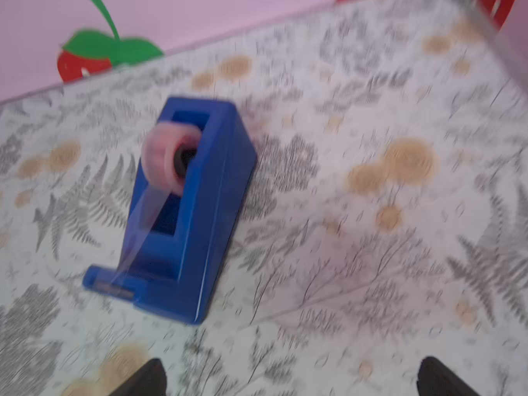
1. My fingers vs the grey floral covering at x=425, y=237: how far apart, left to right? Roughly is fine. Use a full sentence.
For the fingers to line up with the grey floral covering at x=425, y=237, the hand should shift 10 cm to the right.
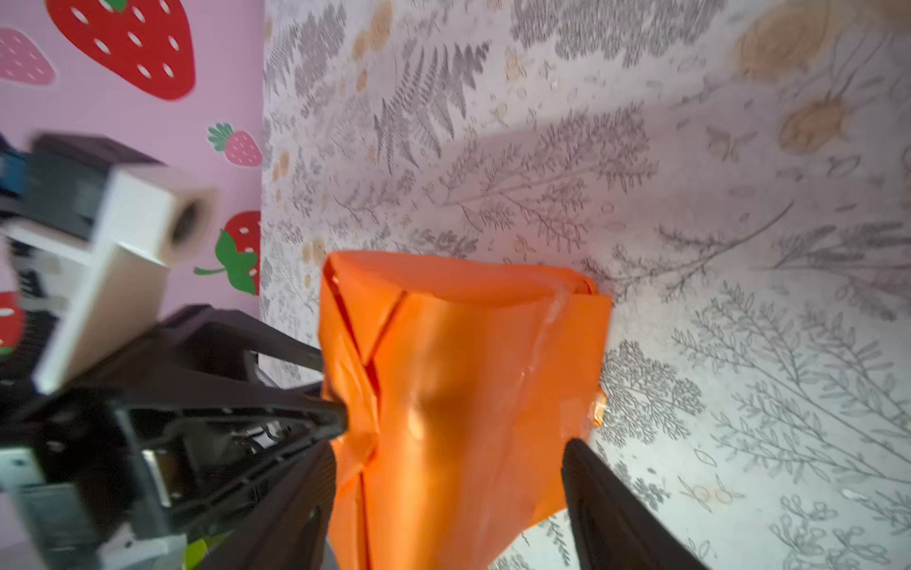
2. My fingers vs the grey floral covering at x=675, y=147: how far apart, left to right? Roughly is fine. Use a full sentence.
For the fingers to line up with the grey floral covering at x=675, y=147, the hand should shift 12 cm to the right.
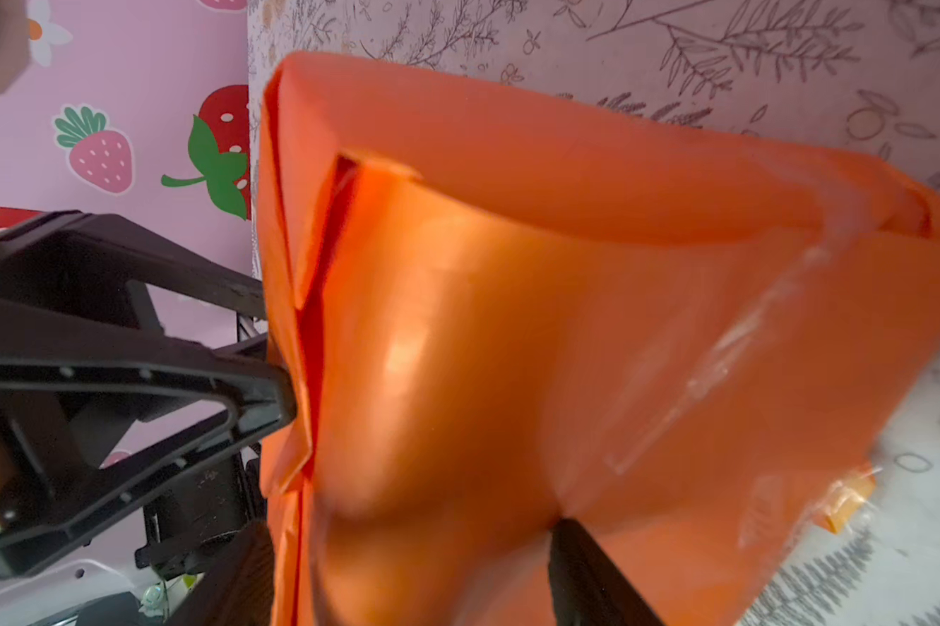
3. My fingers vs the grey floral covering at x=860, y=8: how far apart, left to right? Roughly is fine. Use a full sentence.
For the fingers to line up with the grey floral covering at x=860, y=8, the hand should shift 11 cm to the right.
